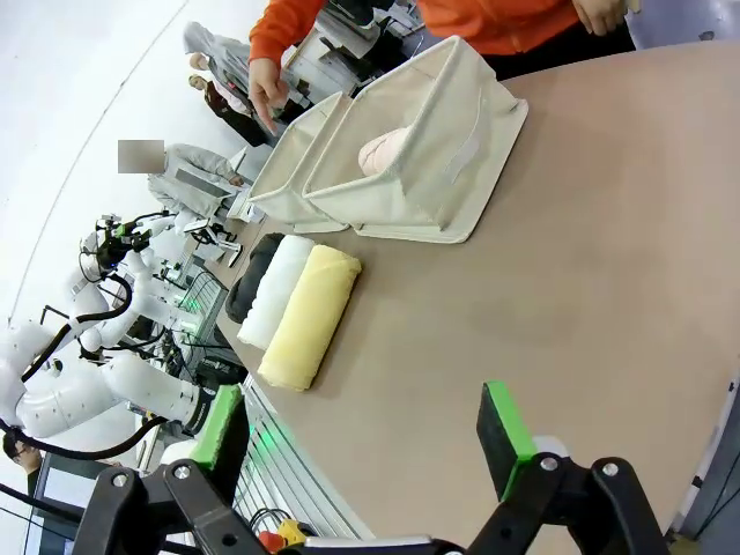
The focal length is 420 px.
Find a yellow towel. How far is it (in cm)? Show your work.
Pixel: (319, 297)
Opposite edges: (281, 385), (340, 252)
Size in the image = √((340 − 281)² + (385 − 252)²) = 145 px
True size ≈ 20.4 cm
Depth = focal length × true size / size in the image = 420 × 20.4 / 145 = 59.1 cm
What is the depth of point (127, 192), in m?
4.462
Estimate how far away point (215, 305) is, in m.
2.078
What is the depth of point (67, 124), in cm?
389.0
